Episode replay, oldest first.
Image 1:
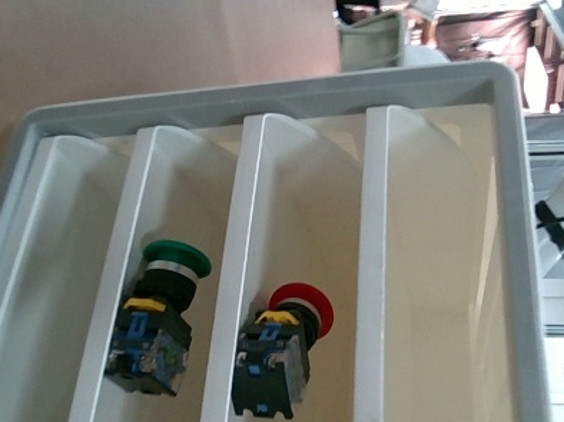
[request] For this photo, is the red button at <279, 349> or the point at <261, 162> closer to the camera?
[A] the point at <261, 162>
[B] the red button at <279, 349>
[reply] B
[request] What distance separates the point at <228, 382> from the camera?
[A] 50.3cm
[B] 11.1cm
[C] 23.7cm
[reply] C
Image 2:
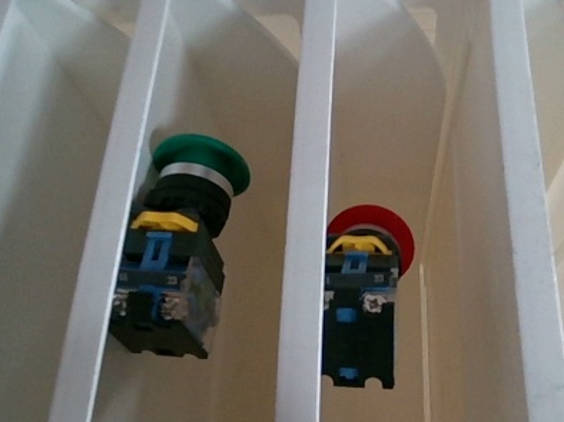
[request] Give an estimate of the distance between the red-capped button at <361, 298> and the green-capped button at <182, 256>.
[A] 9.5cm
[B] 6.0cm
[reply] B
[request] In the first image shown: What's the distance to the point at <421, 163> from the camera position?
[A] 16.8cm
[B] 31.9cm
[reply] B
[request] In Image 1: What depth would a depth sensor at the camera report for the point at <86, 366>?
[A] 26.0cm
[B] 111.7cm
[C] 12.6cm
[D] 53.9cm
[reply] A
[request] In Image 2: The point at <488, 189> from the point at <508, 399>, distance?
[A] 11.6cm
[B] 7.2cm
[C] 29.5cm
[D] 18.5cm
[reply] B
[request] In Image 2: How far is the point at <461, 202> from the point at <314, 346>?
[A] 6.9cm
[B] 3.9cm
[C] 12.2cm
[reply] C
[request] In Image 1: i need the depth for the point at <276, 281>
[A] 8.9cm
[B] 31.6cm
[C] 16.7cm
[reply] B
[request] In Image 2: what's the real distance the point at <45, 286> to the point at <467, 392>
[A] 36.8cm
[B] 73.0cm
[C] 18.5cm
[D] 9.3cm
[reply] C
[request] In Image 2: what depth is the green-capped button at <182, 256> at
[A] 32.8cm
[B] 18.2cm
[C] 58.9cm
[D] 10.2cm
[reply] B
